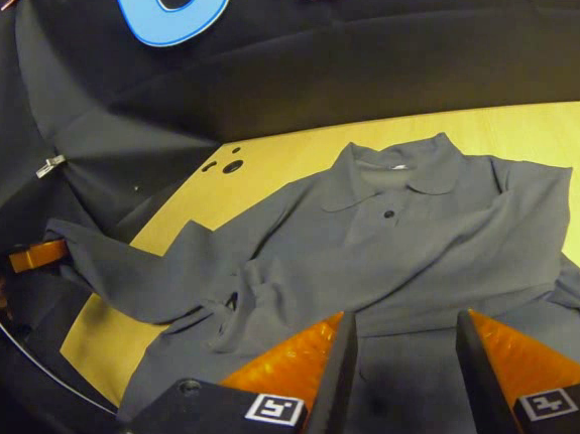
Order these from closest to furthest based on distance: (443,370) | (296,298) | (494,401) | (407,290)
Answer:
(494,401) → (443,370) → (407,290) → (296,298)

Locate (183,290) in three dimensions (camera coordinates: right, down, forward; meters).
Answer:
(-0.157, 0.117, 0.432)

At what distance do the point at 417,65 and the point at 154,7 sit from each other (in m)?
0.543

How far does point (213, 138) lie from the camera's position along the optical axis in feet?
2.781

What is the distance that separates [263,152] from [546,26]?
2.163 feet

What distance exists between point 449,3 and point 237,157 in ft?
1.987

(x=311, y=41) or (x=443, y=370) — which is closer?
(x=443, y=370)

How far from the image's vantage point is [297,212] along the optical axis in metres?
0.508

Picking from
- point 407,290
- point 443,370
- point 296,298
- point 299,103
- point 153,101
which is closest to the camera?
point 443,370

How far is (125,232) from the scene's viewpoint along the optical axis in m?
0.916

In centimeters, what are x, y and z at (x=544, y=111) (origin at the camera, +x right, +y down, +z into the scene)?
(46.0, -22.1, 43.1)

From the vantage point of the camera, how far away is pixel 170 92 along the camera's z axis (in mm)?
711

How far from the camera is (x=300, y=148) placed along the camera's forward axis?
68.5cm

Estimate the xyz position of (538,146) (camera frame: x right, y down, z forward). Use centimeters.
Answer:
(37.7, -11.9, 37.9)

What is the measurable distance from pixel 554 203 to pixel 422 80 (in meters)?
0.380

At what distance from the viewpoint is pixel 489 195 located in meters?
0.345

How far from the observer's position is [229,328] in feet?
1.112

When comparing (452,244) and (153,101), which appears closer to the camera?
(452,244)

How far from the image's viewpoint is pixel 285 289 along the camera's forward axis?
37.5 cm

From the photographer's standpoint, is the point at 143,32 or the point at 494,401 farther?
the point at 143,32

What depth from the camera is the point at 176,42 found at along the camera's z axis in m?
0.548

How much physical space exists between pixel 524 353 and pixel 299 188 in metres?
0.471

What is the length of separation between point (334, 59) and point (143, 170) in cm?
64.7
